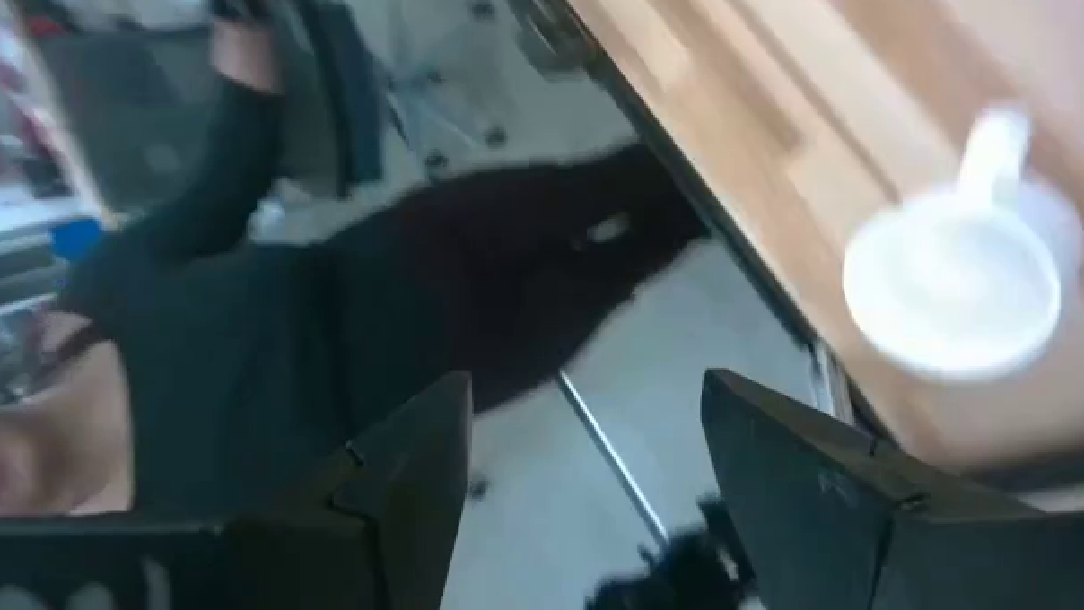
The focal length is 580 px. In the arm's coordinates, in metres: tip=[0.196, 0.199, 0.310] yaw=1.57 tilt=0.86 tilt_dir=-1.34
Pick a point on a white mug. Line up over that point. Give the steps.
White mug: pixel (952, 277)
Spot straight below the gripper: (1028, 113)
Gap right in the picture ~ 0.001 m
Gap up in the picture ~ -0.089 m
Picture right, in the arm's axes = (cos(yaw), sin(yaw)) = (cos(1.57), sin(1.57)) = (0.001, 1.000)
Picture up, in the arm's axes = (-sin(yaw), cos(yaw)) = (-1.000, 0.001)
Move = gap right * picture right + gap up * picture up = 0.001 * (0.001, 1.000) + (-0.089) * (-1.000, 0.001) = (0.089, 0.001) m
New position = tip + move = (0.196, 0.199) + (0.089, 0.001) = (0.285, 0.200) m
Length of the move = sqrt(0.089**2 + 0.001**2) = 0.089 m
Lined up already (within 0.02 m)? 0.089 >= 0.02, so no
